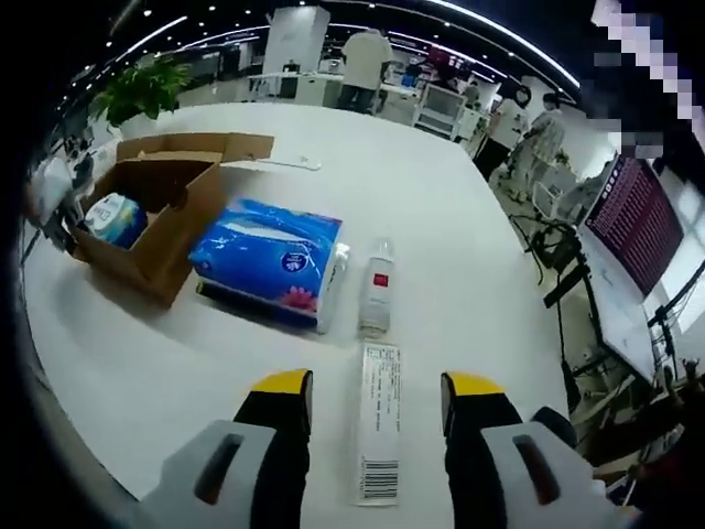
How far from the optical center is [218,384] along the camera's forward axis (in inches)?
6.09

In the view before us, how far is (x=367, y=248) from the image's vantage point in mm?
304

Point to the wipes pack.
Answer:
(114, 216)

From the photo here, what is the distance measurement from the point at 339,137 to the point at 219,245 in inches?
20.31

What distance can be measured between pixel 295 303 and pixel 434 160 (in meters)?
0.602

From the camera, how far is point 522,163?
2140 millimetres

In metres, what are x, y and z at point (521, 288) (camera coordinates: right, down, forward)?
(0.256, 0.032, 0.334)

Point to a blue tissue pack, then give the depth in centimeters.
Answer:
(270, 259), 18.1 centimeters

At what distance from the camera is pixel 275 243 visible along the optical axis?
7.45 inches

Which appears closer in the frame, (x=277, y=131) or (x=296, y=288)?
(x=296, y=288)

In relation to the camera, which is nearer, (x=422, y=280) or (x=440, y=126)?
(x=422, y=280)

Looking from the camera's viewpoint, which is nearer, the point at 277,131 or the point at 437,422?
the point at 437,422

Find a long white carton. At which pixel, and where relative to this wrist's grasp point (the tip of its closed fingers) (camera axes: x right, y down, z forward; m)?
(379, 436), offset (-0.006, 0.044, -0.016)

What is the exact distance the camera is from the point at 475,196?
51.5 centimetres

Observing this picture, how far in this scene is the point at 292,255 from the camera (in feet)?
0.612

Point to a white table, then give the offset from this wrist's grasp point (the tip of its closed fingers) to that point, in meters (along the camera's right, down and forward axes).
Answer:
[463,254], offset (0.135, -0.080, 0.220)

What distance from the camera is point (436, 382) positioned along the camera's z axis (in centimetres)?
20.7

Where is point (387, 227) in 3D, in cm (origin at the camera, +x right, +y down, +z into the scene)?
(2.5, -6.2, 34.1)

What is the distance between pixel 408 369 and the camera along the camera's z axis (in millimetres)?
210

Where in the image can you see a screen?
[639, 220]

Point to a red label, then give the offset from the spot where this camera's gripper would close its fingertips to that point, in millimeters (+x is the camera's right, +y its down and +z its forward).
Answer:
(381, 280), offset (0, -44, 107)

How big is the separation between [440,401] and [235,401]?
0.622ft

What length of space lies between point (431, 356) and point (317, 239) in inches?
6.40
